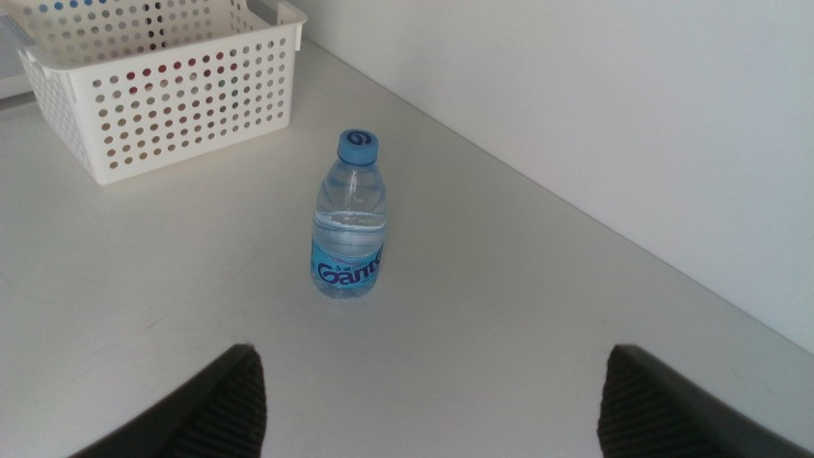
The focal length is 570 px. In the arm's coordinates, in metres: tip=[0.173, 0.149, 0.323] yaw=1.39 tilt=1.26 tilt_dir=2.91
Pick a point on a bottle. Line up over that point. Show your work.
Bottle: at (351, 201)
Where the gripper would land: below the image
Error right in the image: about -0.024 m
Error up in the image: about 0.300 m
Image right, in the arm's axes = (cos(yaw), sin(yaw)) = (cos(1.39), sin(1.39)) = (0.180, 0.984)
Image up, in the arm's axes = (-sin(yaw), cos(yaw)) = (-0.984, 0.180)
Move = error right * image right + error up * image up = -0.024 * (0.180, 0.984) + 0.300 * (-0.984, 0.180) = (-0.300, 0.030) m
Goal = tip + move = (0.173, 0.149) + (-0.300, 0.030) = (-0.127, 0.179) m
Distance to move = sqrt((-0.300)^2 + 0.030^2) = 0.301 m
Lined up to begin with (within 0.02 m)? 0.301 >= 0.02, so no
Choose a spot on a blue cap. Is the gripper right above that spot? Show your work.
Blue cap: at (358, 152)
Where the gripper would land: below the image
Error right in the image: about -0.024 m
Error up in the image: about 0.309 m
Image right, in the arm's axes = (cos(yaw), sin(yaw)) = (cos(1.39), sin(1.39)) = (0.180, 0.984)
Image up, in the arm's axes = (-sin(yaw), cos(yaw)) = (-0.984, 0.180)
Move = error right * image right + error up * image up = -0.024 * (0.180, 0.984) + 0.309 * (-0.984, 0.180) = (-0.308, 0.032) m
Goal = tip + move = (0.173, 0.149) + (-0.308, 0.032) = (-0.135, 0.181) m
Distance to move = sqrt((-0.308)^2 + 0.032^2) = 0.310 m
Lined up (within 0.02 m)? 0.310 >= 0.02, so no
